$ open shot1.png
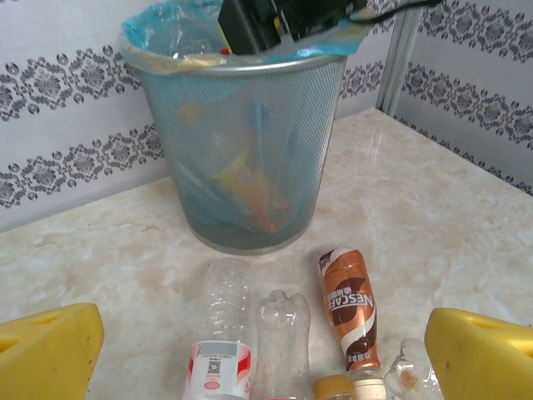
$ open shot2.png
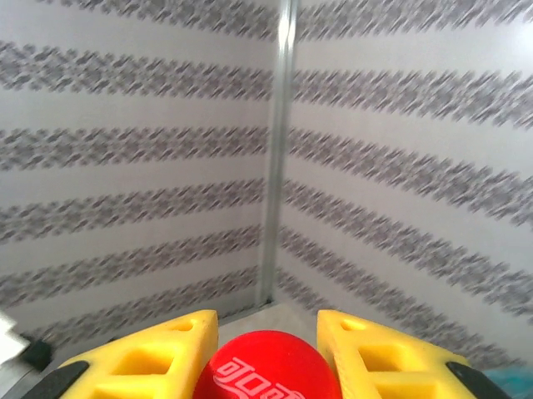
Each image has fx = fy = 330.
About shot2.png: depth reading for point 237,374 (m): 0.073
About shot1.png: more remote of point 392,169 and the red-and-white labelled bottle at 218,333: point 392,169
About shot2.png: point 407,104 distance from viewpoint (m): 0.577
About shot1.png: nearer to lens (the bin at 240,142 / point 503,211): bin at 240,142
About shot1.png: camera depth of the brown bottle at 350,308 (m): 0.358
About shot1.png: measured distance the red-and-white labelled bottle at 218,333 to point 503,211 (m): 0.497
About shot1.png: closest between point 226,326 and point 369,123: point 226,326
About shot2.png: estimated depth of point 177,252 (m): 0.802
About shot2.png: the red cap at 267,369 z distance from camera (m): 0.073
